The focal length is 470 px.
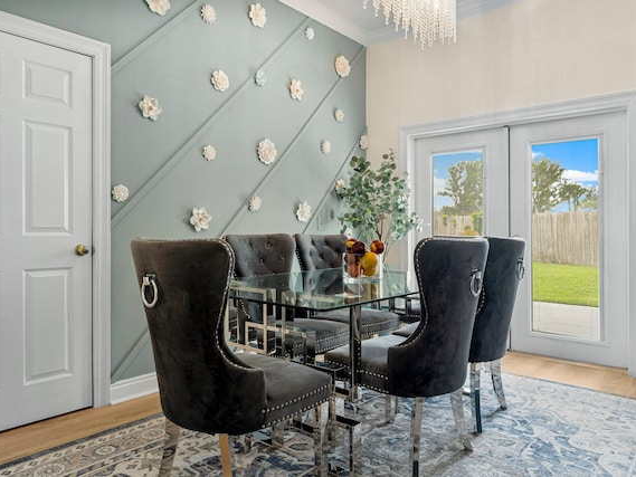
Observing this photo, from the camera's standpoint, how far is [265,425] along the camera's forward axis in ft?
5.05

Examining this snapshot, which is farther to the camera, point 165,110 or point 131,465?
point 165,110

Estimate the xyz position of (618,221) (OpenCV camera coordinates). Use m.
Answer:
(2.24, -0.12, 3.47)

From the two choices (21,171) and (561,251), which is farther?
(561,251)

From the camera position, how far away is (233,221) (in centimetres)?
348

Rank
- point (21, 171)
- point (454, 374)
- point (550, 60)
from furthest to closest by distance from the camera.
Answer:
point (550, 60), point (21, 171), point (454, 374)

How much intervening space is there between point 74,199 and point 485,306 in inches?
91.2

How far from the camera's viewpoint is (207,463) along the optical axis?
2050mm

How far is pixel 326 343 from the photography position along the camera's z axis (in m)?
2.55

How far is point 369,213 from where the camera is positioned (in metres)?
4.26

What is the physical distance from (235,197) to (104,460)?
1963mm

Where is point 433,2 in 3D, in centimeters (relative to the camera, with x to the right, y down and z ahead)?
(64, -131, 259)

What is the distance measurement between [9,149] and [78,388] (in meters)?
1.38

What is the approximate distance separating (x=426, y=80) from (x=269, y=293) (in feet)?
10.4

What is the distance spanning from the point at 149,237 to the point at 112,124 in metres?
0.72

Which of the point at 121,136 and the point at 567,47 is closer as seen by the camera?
the point at 121,136

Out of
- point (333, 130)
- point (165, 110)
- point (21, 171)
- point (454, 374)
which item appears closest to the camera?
point (454, 374)

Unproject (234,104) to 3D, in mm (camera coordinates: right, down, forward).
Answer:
(-626, -1001, 3480)

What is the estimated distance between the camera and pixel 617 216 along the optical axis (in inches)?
137

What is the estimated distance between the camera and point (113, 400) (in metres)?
2.80

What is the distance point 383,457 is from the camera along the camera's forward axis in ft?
6.88

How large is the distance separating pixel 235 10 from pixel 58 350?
2621mm

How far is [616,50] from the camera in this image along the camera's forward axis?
133 inches
